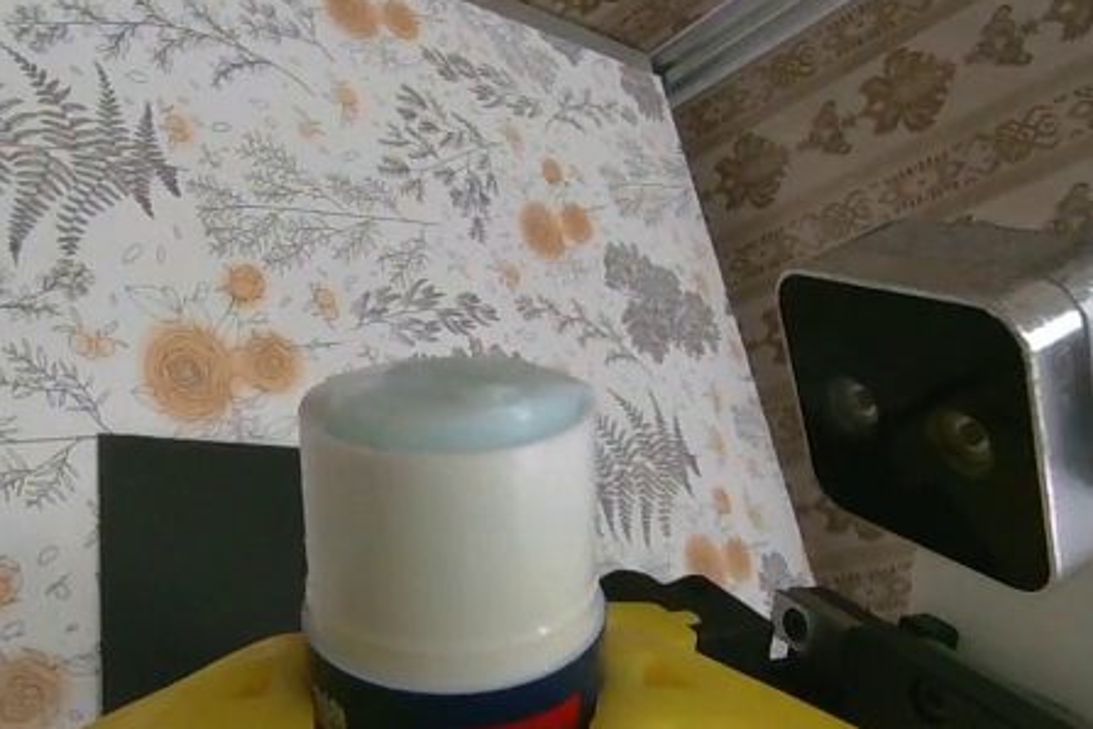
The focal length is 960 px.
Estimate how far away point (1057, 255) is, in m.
0.115
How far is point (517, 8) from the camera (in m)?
0.715
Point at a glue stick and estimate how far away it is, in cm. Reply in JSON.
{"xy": [453, 605], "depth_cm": 7.1}
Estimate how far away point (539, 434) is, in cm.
7.2
